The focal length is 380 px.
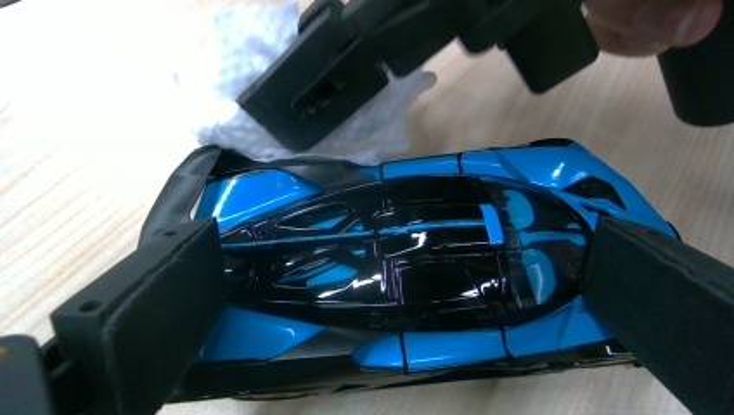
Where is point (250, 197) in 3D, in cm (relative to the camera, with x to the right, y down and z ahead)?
(-3.1, -0.3, 9.8)

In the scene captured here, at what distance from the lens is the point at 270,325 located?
0.082 m

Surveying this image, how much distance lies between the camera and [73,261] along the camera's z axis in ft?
0.422

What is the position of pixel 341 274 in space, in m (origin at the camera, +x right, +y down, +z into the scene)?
(-0.006, 0.015, 0.085)

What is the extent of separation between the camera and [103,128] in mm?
160

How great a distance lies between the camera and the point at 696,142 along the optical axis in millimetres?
153

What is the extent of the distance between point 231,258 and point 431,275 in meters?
0.047

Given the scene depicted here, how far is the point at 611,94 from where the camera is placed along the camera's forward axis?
16.7 centimetres

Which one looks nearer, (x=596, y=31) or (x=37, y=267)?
(x=596, y=31)

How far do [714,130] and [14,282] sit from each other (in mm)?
272

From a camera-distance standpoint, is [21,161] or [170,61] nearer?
[21,161]

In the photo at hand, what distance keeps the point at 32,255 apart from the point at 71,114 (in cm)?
6.8

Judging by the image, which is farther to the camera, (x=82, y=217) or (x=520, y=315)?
(x=82, y=217)

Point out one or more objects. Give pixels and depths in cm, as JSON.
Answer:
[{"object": "wipe", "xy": [234, 59], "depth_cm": 10.1}]

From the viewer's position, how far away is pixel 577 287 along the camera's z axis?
8.7 cm

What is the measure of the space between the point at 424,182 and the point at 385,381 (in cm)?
5.0

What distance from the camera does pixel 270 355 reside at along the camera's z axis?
0.078 m

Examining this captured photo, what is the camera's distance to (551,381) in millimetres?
108
